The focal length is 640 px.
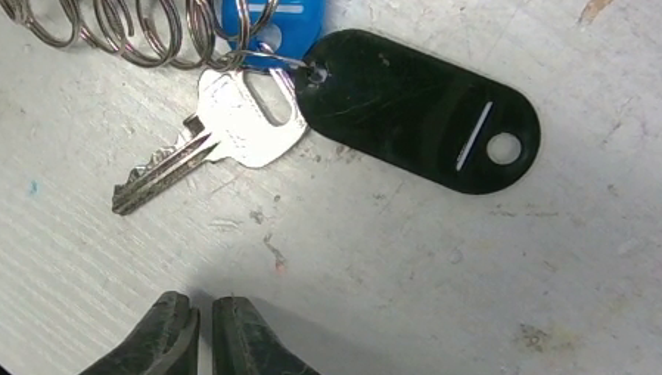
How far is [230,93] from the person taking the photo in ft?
0.456

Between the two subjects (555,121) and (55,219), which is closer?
(555,121)

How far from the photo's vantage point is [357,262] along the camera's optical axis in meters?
0.143

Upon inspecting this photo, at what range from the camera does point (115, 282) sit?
153mm

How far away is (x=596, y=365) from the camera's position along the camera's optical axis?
0.458 feet

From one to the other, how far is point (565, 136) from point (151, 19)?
88 mm

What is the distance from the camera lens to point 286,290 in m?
0.147

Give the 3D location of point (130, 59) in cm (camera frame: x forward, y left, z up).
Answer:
(14.1, 4.5, 2.9)

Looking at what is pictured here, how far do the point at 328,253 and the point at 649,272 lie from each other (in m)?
0.062

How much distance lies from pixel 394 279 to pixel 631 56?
0.061m

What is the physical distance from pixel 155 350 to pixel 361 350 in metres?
0.060

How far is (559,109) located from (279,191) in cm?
5.7

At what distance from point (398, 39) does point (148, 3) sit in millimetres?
54

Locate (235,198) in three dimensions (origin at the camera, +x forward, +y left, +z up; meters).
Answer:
(0.144, 0.022, -0.003)

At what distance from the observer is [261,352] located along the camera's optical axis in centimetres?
9.9

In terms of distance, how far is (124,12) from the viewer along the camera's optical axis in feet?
0.459

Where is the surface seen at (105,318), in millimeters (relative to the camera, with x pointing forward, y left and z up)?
(155, 58, -33)

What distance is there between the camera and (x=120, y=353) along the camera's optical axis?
0.096m

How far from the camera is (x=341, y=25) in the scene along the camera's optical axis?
0.134 m
